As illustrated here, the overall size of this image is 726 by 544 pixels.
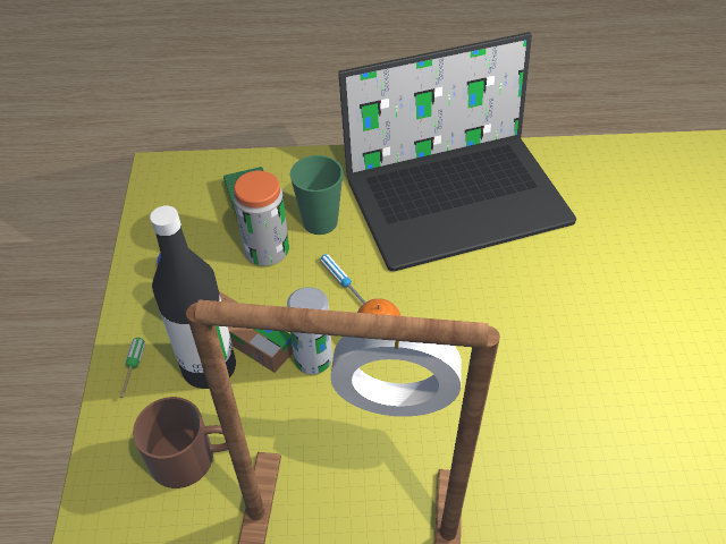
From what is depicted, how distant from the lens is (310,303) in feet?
3.210

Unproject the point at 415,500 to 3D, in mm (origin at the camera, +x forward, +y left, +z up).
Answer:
(950, -65, -281)

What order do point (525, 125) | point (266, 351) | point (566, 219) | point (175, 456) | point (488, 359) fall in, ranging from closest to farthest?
point (488, 359) < point (175, 456) < point (266, 351) < point (566, 219) < point (525, 125)

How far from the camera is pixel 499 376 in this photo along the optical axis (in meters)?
1.062

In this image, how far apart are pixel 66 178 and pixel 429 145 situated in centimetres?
162.2

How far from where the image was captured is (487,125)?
1322mm

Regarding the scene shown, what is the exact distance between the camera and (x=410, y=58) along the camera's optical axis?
1.191 m

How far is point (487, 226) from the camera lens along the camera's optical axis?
4.028 ft

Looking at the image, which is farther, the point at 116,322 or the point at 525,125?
the point at 525,125

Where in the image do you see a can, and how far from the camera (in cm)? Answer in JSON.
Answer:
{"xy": [309, 346], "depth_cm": 101.1}

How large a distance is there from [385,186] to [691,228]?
0.497m

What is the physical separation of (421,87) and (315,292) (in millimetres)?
430

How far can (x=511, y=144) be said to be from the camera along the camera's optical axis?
4.437 feet

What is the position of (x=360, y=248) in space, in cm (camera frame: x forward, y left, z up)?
(121.6, 0.4, 3.7)

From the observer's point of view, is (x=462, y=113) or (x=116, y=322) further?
(x=462, y=113)

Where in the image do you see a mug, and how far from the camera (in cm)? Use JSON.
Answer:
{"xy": [172, 435], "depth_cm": 100.5}

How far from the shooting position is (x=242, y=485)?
2.787ft

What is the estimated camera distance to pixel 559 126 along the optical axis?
266.2 centimetres

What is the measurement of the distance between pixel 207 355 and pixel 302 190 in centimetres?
53.9

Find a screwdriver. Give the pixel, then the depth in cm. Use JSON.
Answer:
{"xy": [339, 274], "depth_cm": 116.2}

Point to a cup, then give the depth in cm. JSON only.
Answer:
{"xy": [321, 202], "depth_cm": 116.7}
